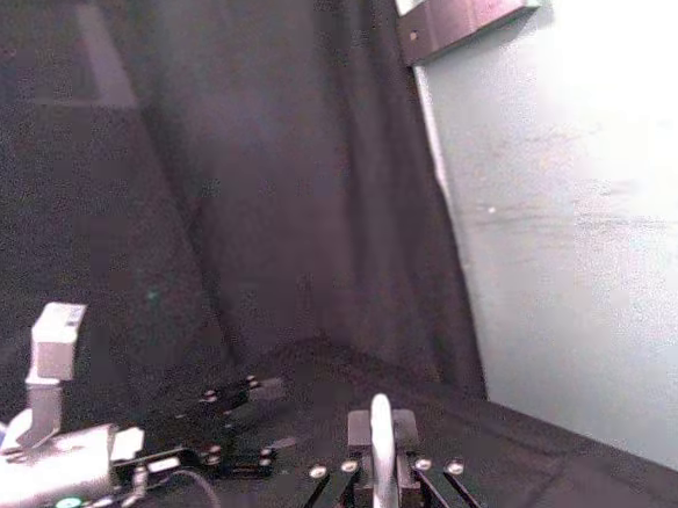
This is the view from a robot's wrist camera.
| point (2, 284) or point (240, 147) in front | Point (2, 284). |
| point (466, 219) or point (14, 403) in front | Point (14, 403). |
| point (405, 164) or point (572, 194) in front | Point (572, 194). |
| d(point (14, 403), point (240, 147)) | 21.7 inches. |
